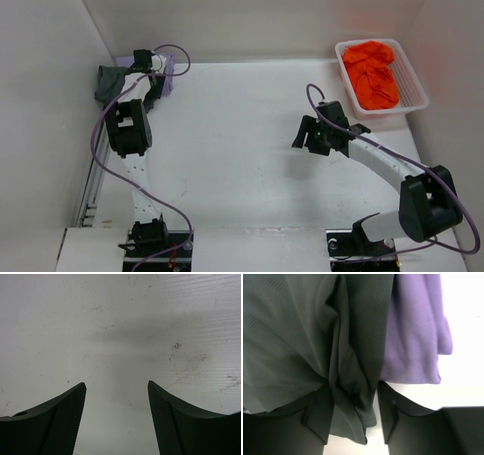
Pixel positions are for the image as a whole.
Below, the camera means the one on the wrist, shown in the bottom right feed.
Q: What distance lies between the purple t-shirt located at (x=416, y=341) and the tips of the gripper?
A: 71 millimeters
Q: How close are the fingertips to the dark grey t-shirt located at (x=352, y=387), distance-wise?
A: 25 millimeters
